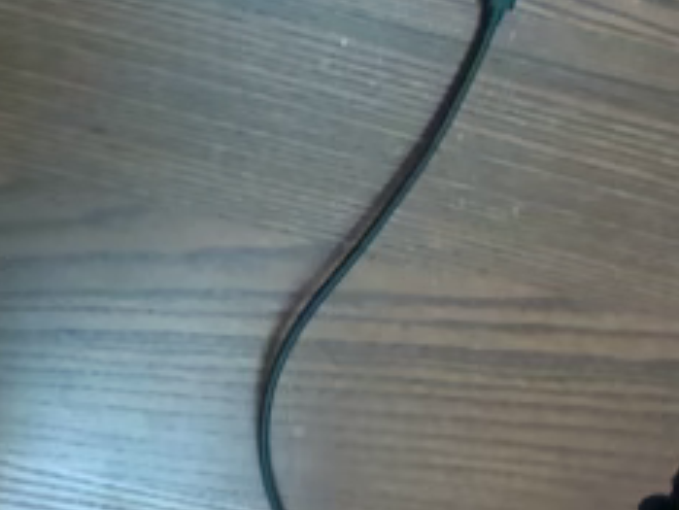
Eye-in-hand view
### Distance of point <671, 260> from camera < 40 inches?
Yes

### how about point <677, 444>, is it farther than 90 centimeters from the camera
No

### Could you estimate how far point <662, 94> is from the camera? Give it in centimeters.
Its depth is about 39.8 centimeters.

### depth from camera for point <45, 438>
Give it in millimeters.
Around 388 millimeters.

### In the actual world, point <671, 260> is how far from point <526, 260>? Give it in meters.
About 0.061 meters apart.

